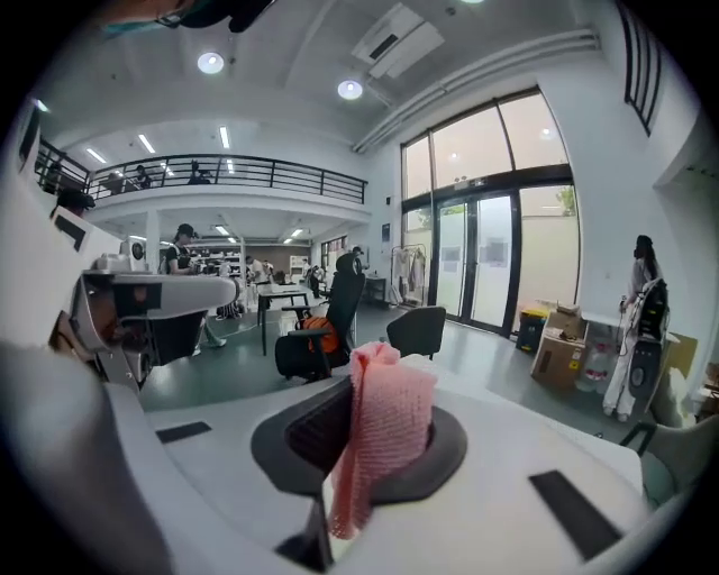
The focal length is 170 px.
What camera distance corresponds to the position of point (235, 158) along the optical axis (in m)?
2.636

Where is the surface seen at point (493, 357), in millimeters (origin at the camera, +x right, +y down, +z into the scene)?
(1699, 853, 1818)

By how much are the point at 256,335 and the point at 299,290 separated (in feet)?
3.685

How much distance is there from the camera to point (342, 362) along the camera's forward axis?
1.086 metres

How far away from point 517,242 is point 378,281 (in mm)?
3088

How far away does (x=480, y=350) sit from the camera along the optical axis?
202.9 centimetres

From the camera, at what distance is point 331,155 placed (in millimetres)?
3929

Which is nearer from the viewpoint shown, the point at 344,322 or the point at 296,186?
the point at 344,322

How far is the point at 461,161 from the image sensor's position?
255.0 cm

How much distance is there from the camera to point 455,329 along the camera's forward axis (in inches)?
109.48

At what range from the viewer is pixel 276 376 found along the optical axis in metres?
1.456

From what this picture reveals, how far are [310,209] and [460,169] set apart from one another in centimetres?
332.1

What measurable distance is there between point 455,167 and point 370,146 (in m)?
2.699

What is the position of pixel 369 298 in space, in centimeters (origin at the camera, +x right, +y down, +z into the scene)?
(14.7, 15.8, 461.4)

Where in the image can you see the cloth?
[385, 432]

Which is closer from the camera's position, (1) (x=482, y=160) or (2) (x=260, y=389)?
(2) (x=260, y=389)

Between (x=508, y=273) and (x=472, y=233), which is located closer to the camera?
(x=508, y=273)

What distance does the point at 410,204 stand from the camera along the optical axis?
3691mm
